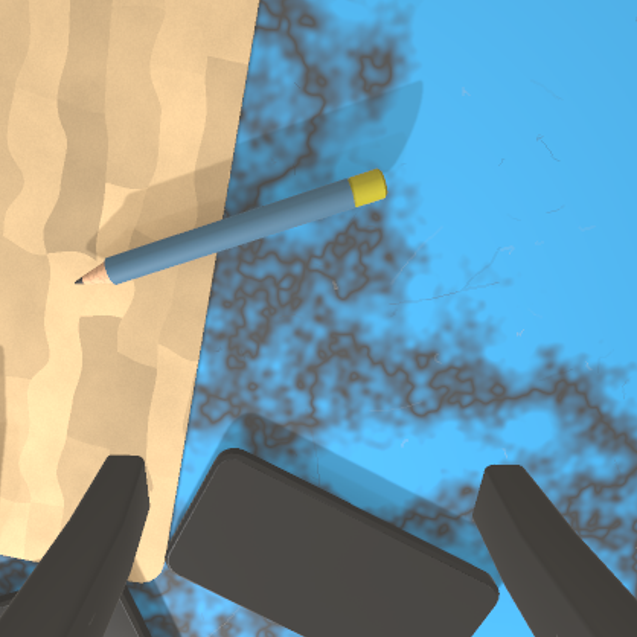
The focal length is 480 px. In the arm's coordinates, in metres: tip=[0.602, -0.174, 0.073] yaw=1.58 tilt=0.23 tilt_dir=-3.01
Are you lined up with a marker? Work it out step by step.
Marker: at (240, 229)
Going straight down, the gripper lands at: (298, 352)
Gap right in the image ~ -0.024 m
Gap up in the image ~ 0.052 m
Image right, in the arm's axes = (cos(yaw), sin(yaw)) = (cos(1.58), sin(1.58)) = (-0.009, 1.000)
Image up, in the arm's axes = (-sin(yaw), cos(yaw)) = (-1.000, -0.009)
Move = gap right * image right + gap up * image up = -0.024 * (-0.009, 1.000) + 0.052 * (-1.000, -0.009) = (-0.052, -0.024) m
New position = tip + move = (0.602, -0.174) + (-0.052, -0.024) = (0.550, -0.198) m
Length of the move = sqrt((-0.052)**2 + (-0.024)**2) = 0.057 m
Lined up (within 0.02 m)? 0.057 >= 0.02, so no
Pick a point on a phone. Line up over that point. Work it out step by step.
Phone: at (329, 570)
Going straight down, the gripper lands at: (298, 352)
Gap right in the image ~ 0.016 m
Gap up in the image ~ -0.098 m
Image right, in the arm's axes = (cos(yaw), sin(yaw)) = (cos(1.58), sin(1.58)) = (-0.009, 1.000)
Image up, in the arm's axes = (-sin(yaw), cos(yaw)) = (-1.000, -0.009)
Move = gap right * image right + gap up * image up = 0.016 * (-0.009, 1.000) + (-0.098) * (-1.000, -0.009) = (0.098, 0.017) m
New position = tip + move = (0.602, -0.174) + (0.098, 0.017) = (0.700, -0.157) m
Length of the move = sqrt(0.098**2 + 0.017**2) = 0.099 m
Lined up to begin with (within 0.02 m)? 0.099 >= 0.02, so no
